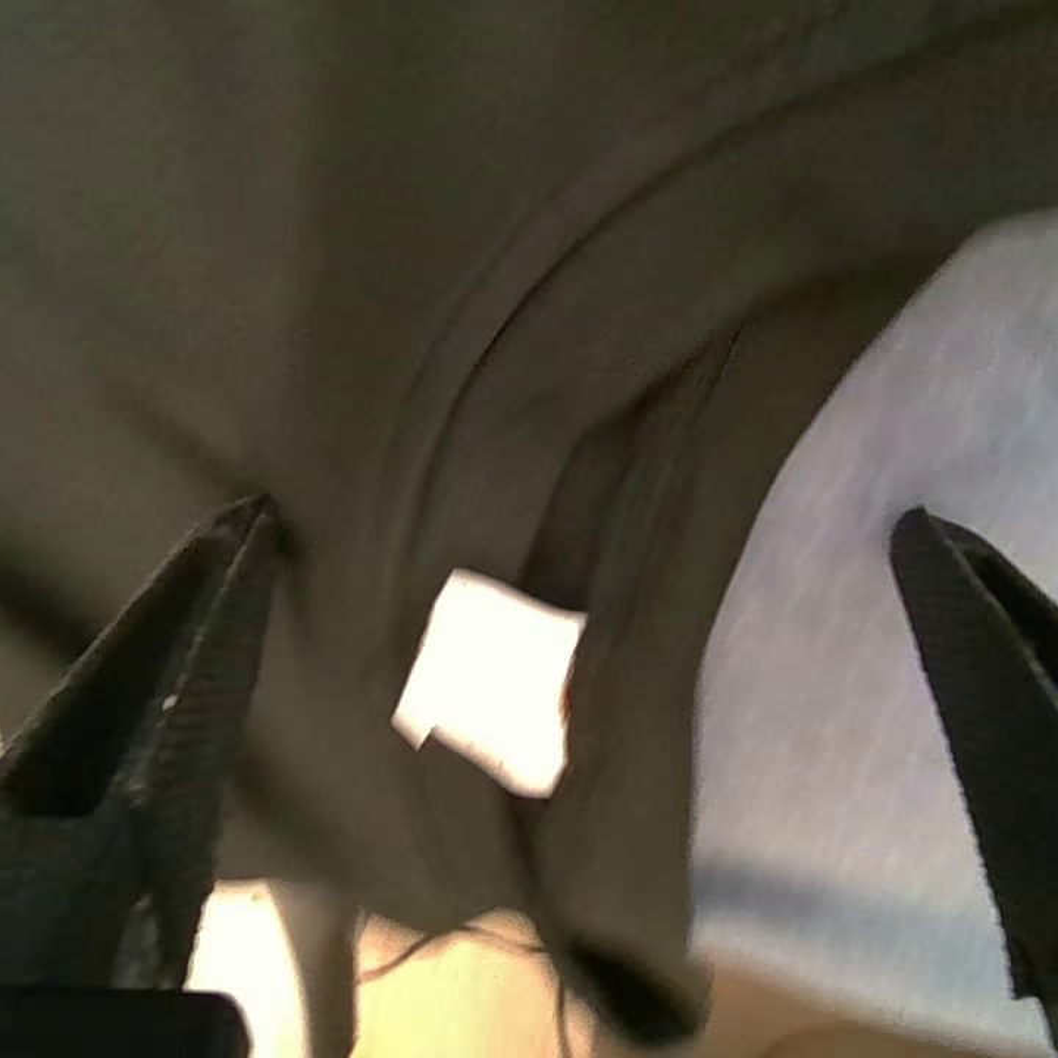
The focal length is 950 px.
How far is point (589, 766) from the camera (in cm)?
13.6
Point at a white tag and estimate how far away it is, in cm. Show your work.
Pixel: (491, 675)
Opposite edges: (418, 654), (565, 708)
Size in the image = sqrt((565 - 418)^2 + (708 - 654)^2) = 157 px
True size: about 2.1 cm
Distance = focal length * true size / size in the image = 950 * 2.1 / 157 = 12.7 cm
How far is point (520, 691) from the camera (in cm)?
13.0
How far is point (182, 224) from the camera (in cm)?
10.4
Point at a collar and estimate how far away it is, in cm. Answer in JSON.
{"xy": [625, 368], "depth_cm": 10.4}
